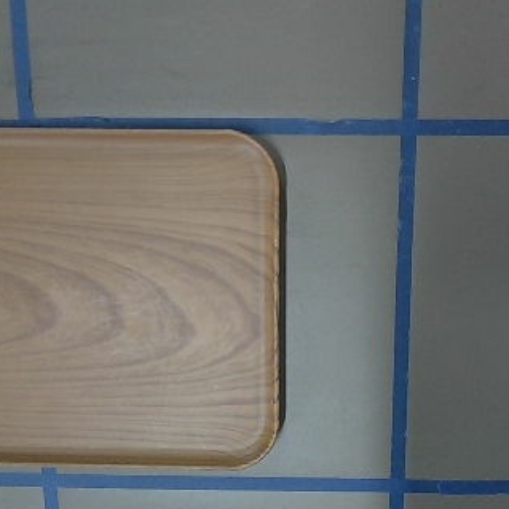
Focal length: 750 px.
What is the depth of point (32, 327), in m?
0.494
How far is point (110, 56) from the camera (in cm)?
46.0
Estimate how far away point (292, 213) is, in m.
0.477
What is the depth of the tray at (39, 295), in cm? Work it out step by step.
Physical span ≈ 22.2 cm
Edge pixels: (43, 462), (46, 130)
Apparent span = sqrt((46 - 43)^2 + (462 - 130)^2) = 332 px
Distance = focal length * physical span / apparent span = 750 * 22.2 / 332 = 50.2 cm
